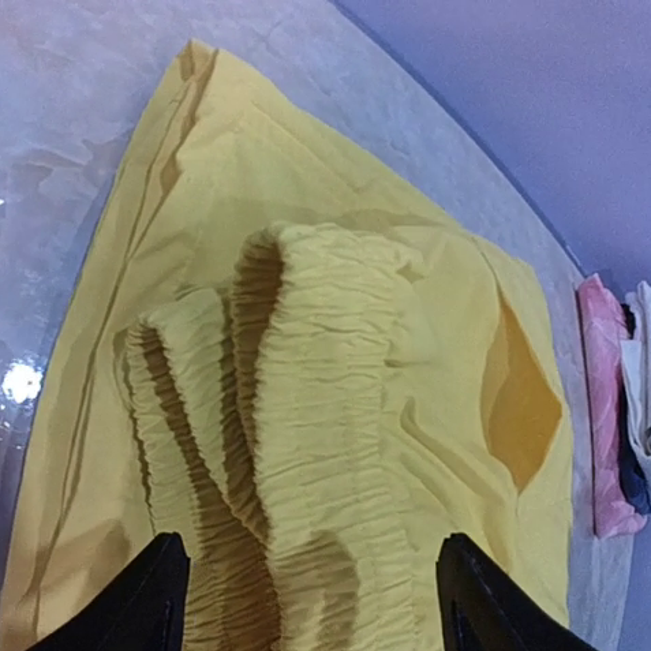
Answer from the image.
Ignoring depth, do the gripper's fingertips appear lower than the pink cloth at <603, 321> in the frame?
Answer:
yes
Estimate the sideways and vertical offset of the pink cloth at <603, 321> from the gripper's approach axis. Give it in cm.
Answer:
29.4 cm right and 8.4 cm down
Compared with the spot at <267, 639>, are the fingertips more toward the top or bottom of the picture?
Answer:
top
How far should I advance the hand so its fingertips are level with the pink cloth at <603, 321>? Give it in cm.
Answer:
30.6 cm
